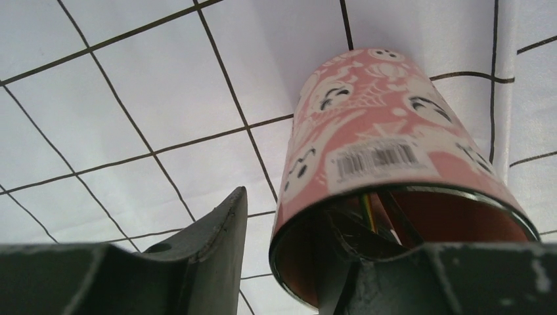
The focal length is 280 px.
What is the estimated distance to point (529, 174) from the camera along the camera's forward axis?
0.206 metres

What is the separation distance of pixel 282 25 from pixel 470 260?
0.545 feet

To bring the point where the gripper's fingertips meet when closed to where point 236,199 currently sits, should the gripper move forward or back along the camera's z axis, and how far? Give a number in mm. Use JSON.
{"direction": "back", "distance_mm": 31}

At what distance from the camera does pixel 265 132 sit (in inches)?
8.21

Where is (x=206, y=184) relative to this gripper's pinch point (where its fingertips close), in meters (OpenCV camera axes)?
(-0.061, 0.004, 0.090)

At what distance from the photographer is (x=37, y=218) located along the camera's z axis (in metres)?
0.284

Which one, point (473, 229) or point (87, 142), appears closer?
point (473, 229)

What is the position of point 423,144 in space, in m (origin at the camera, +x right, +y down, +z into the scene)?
(0.046, -0.005, 0.089)

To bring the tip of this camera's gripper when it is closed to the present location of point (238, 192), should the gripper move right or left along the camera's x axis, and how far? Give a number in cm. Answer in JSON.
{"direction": "left", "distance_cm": 1.8}

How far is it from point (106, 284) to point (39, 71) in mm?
237

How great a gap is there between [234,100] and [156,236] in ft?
0.565

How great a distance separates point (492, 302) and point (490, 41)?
187 millimetres

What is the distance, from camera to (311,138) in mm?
113

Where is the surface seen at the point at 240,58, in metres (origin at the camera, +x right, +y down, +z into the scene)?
(-0.026, -0.065, 0.182)

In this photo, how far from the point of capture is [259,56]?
18.0cm

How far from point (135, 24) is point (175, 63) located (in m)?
0.032

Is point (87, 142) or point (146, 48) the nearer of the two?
point (146, 48)

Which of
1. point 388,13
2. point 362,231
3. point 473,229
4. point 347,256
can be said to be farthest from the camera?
point 388,13

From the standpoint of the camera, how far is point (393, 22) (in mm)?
163

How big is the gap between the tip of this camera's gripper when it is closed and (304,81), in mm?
80

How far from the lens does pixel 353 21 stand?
16.5cm

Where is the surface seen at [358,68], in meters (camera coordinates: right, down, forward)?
(0.040, -0.046, 0.144)

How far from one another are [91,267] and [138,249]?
0.304 m

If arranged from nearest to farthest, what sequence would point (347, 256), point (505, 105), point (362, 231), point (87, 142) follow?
point (347, 256) → point (362, 231) → point (505, 105) → point (87, 142)

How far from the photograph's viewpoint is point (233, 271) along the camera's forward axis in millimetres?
98

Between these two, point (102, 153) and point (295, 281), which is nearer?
point (295, 281)

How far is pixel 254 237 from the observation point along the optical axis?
26.9cm
